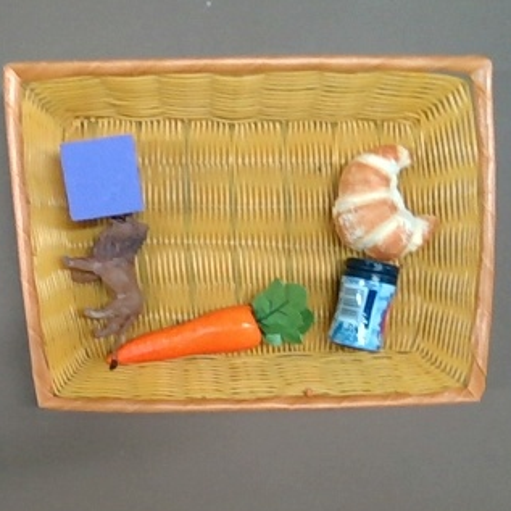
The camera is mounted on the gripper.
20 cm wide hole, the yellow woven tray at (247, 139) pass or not no
